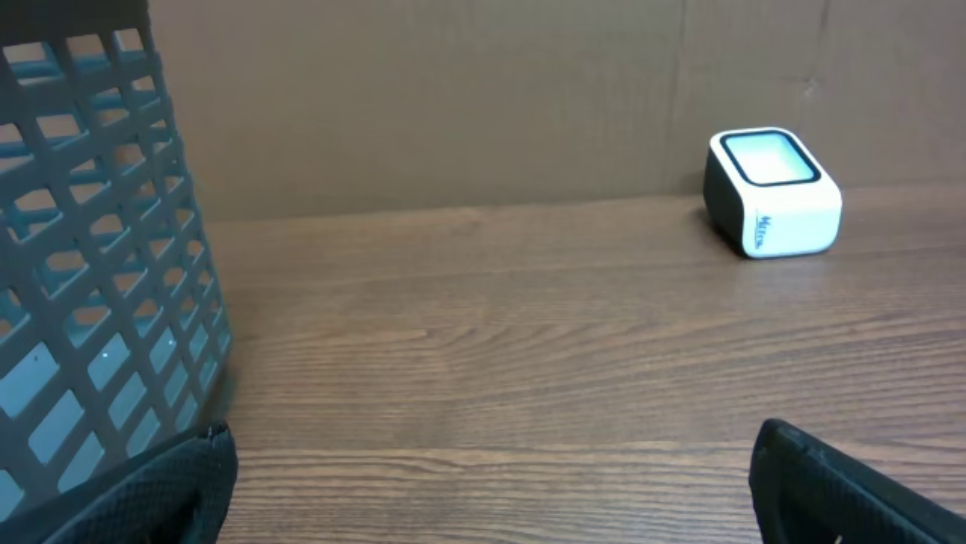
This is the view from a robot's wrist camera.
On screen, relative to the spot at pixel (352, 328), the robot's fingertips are lower.
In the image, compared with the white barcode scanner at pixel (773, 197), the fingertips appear lower.
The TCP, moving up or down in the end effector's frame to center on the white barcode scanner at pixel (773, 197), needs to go 60 mm down.
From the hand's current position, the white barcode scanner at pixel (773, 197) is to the right.
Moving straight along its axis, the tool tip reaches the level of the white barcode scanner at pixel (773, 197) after 354 mm.
